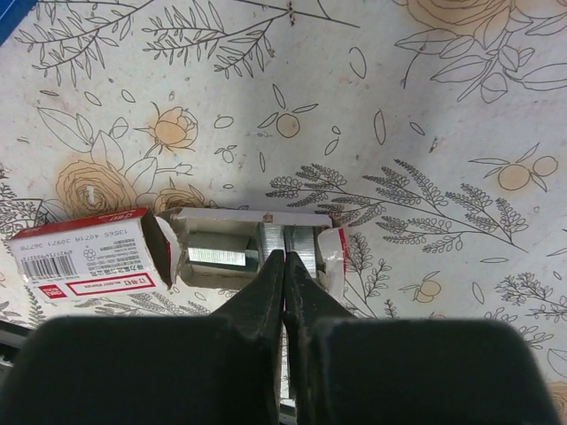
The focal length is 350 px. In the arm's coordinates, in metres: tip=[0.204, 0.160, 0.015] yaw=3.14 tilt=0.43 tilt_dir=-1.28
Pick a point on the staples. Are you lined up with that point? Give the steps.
Staples: at (300, 242)
Going straight down, the gripper lands at: (288, 245)
Offset right in the image ≈ 0.006 m
Offset up in the image ≈ 0.006 m
Image right, in the arm's axes = (cos(yaw), sin(yaw)) = (cos(3.14), sin(3.14)) = (-1.000, 0.002)
Image up, in the arm's axes = (-sin(yaw), cos(yaw)) = (-0.002, -1.000)
Move = offset right × image right + offset up × image up = 0.006 × (-1.000, 0.002) + 0.006 × (-0.002, -1.000) = (-0.006, -0.006) m
New position = tip + move = (0.204, 0.160) + (-0.006, -0.006) = (0.198, 0.154) m
Distance to move = √((-0.006)² + (-0.006)²) = 0.008 m
Lined up (within 0.02 m)? 0.008 < 0.02, so yes
